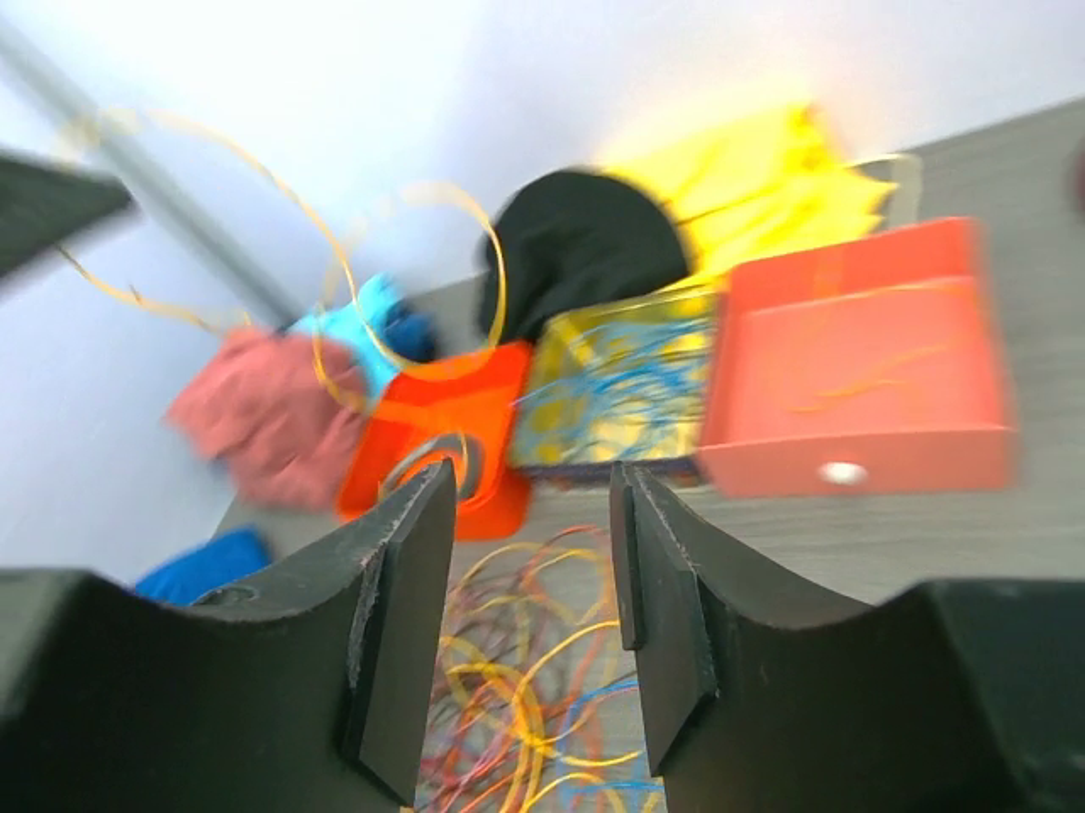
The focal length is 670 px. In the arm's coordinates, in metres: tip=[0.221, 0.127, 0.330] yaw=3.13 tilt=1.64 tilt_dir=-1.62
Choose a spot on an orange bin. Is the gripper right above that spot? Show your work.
Orange bin: at (860, 381)
Going straight down, the gripper lands at: (840, 807)
Offset right in the image ≈ 0.096 m
Offset up in the image ≈ 0.273 m
Image right, in the arm's axes = (cos(yaw), sin(yaw)) = (cos(3.13), sin(3.13)) = (-1.000, 0.012)
Image up, in the arm's axes = (-sin(yaw), cos(yaw)) = (-0.012, -1.000)
Move = offset right · image right + offset up · image up = 0.096 · (-1.000, 0.012) + 0.273 · (-0.012, -1.000) = (-0.099, -0.272) m
New position = tip + move = (0.221, 0.127) + (-0.099, -0.272) = (0.122, -0.145) m
Length of the move = √((-0.099)² + (-0.272)²) = 0.289 m
Lined up (within 0.02 m)? 0.289 ≥ 0.02, so no
